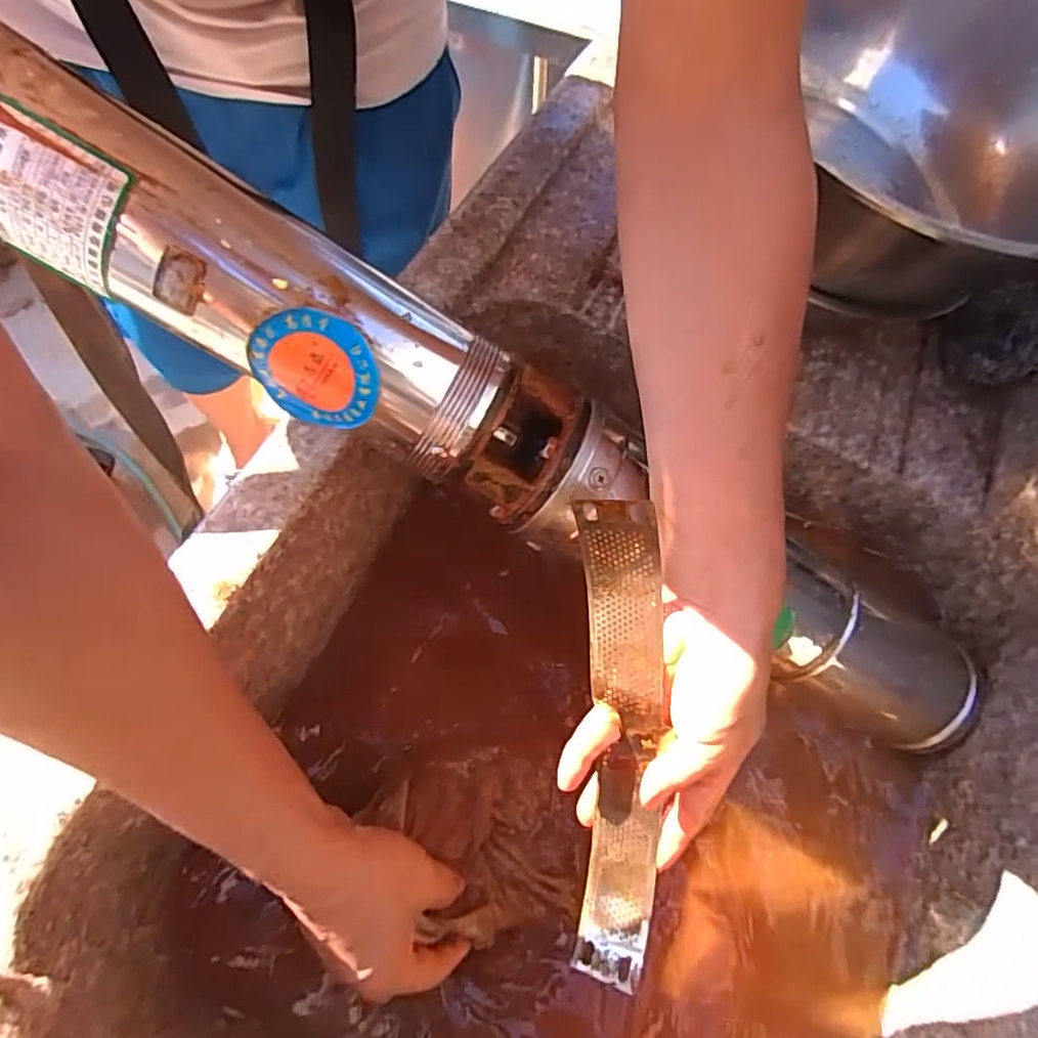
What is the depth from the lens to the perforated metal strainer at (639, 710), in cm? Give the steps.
Opposite edges: (620, 499), (617, 989)
Physical span across the line of sight ≈ 26.7 cm
Span in pixels = √((620 - 617)² + (989 - 499)²) = 490 px
Focal length ≈ 630 px
Distance = focal length · physical span / span in pixels = 630 · 26.7 / 490 = 34.3 cm
